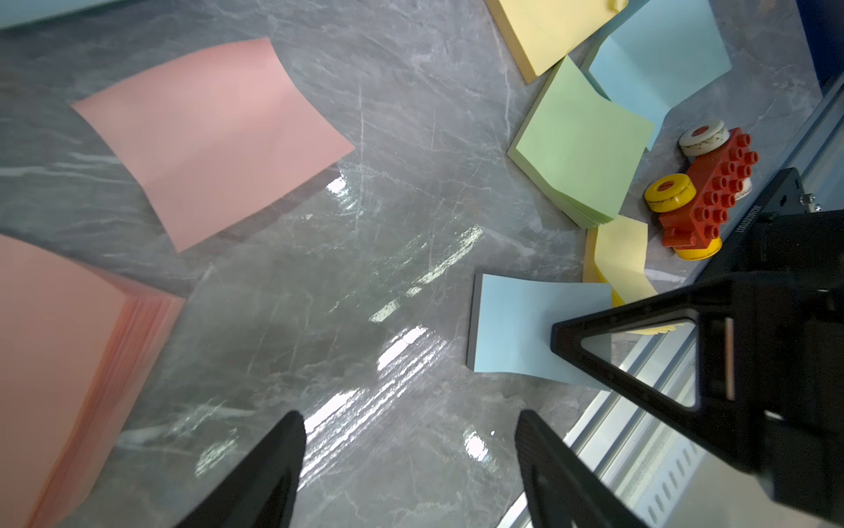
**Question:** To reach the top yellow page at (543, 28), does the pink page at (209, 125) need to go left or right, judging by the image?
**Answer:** right

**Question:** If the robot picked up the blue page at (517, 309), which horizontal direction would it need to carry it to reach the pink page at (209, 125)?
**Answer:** left

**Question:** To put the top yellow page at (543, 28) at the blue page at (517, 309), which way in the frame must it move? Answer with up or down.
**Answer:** down

